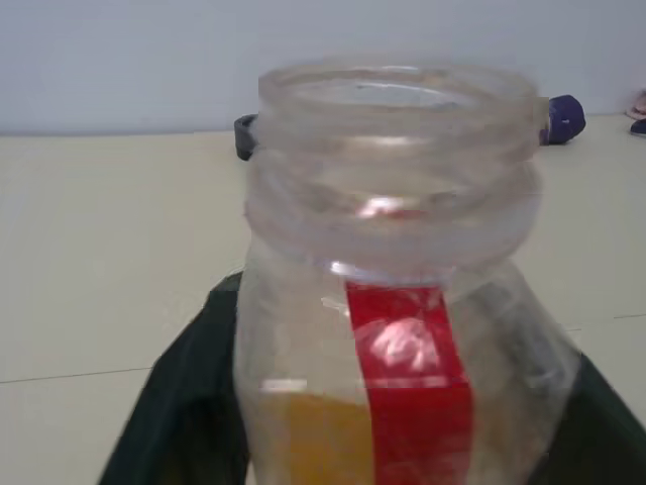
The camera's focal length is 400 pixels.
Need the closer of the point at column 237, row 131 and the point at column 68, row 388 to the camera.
the point at column 68, row 388
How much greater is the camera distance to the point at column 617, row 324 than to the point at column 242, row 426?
about 0.167 meters
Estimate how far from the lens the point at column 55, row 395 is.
about 0.194 meters
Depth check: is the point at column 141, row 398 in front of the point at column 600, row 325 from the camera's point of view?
yes
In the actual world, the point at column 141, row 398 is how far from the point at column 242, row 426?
about 0.017 meters
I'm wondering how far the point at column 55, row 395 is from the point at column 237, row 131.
about 0.279 meters
